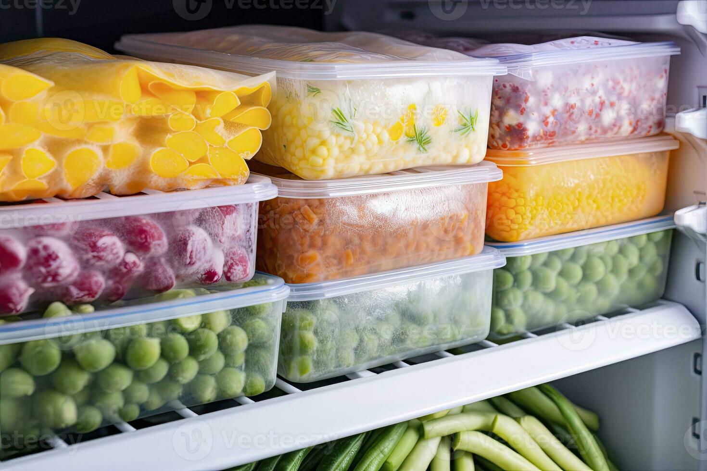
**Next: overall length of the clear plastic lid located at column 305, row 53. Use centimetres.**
26.1

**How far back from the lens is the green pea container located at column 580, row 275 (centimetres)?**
81.6

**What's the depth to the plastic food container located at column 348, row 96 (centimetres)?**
68.0

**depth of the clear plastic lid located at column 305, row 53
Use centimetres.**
70.9

